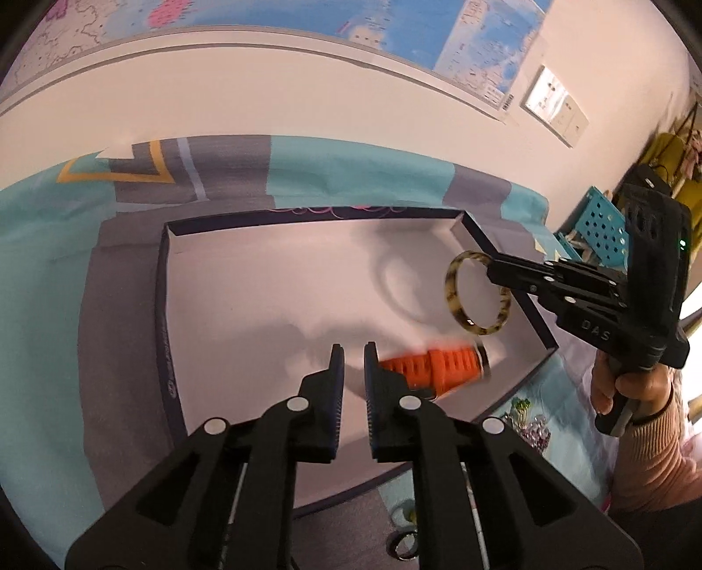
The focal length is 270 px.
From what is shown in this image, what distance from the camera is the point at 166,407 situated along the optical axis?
0.094 m

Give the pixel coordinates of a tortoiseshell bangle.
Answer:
(451,285)

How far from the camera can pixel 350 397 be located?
0.500ft

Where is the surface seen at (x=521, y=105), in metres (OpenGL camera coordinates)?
(0.258, 0.272, -0.286)

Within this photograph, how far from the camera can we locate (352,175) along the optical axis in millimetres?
289

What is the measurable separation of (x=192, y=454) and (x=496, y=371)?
222mm

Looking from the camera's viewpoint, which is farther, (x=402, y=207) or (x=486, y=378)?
(x=402, y=207)

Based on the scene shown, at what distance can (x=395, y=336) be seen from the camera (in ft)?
0.617

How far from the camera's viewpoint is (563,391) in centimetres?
20.8

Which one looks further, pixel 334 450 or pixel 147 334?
pixel 147 334

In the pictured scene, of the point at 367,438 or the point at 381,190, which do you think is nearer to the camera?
the point at 367,438

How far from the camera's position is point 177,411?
0.101 metres

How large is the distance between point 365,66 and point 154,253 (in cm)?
25.6

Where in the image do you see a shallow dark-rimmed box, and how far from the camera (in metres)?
(263, 285), 0.179 metres

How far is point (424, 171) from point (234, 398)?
328 millimetres

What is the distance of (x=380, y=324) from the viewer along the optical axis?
0.625ft

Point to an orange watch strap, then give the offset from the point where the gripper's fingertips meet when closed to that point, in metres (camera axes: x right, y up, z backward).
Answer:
[439,364], offset (0.045, -0.008, -0.001)

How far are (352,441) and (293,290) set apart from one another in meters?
0.106

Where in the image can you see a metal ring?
(406, 546)

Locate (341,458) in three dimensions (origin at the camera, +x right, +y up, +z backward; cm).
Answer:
(-0.7, -9.8, -12.7)

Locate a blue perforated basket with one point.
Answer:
(601, 224)

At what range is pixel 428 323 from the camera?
8.08 inches
